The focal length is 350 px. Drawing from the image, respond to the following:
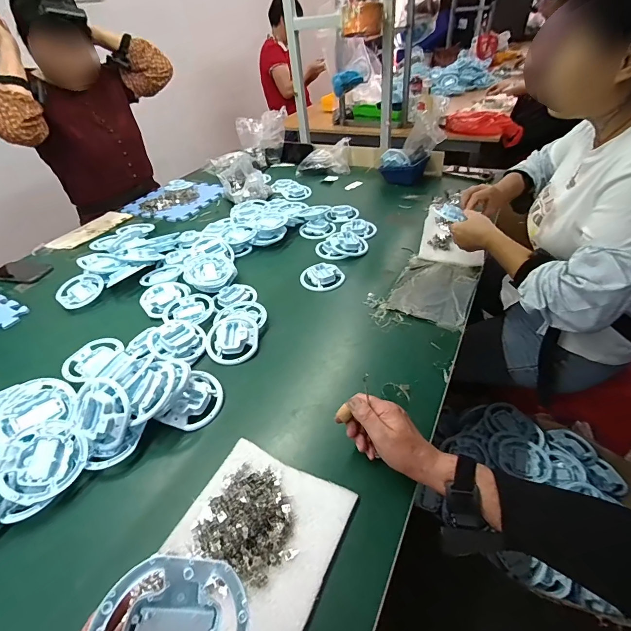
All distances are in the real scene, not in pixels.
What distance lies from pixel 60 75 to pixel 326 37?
4.002ft

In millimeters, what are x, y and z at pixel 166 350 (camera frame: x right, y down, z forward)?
(-274, 64, 645)

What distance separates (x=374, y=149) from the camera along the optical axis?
1.36 meters

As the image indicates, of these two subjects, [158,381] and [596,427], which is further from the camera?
[596,427]

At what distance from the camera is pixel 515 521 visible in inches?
16.36

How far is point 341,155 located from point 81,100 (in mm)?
924

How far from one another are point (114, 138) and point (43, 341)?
0.85m

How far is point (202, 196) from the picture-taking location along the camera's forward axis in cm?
130.4

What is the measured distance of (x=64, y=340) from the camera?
772mm

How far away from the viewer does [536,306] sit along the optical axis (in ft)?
1.99

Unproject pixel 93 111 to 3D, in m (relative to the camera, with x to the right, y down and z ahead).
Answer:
(-0.779, -0.716, 1.224)

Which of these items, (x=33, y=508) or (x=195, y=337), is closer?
(x=33, y=508)

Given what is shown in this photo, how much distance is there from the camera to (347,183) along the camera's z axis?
51.61 inches

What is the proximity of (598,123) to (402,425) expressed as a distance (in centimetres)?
62.7

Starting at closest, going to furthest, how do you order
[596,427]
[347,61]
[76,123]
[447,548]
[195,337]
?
[447,548]
[195,337]
[596,427]
[76,123]
[347,61]

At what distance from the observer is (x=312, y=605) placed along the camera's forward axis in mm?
371

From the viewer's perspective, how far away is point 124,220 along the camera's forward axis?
1.21 m

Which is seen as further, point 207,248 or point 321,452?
point 207,248

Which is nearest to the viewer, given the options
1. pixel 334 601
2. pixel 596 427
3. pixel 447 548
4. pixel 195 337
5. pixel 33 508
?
pixel 334 601

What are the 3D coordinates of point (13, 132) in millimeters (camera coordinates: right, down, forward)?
(-836, -507, 967)

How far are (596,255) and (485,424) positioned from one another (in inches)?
19.60

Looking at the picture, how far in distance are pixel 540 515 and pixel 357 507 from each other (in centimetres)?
21.3

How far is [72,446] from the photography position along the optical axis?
0.51m
